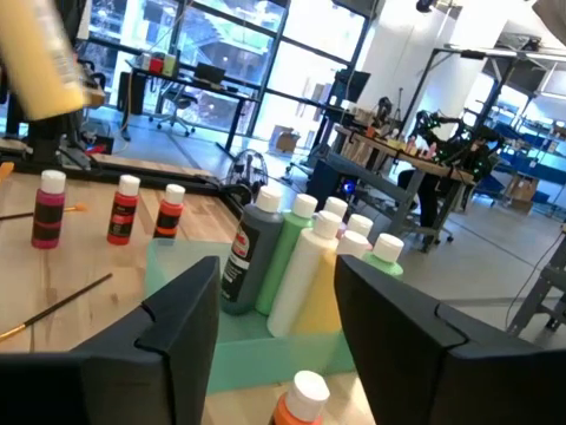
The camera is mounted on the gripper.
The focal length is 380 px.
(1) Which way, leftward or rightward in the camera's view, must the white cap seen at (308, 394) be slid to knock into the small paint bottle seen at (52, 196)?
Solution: leftward
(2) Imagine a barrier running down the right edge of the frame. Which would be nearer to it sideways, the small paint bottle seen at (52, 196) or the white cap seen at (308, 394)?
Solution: the white cap
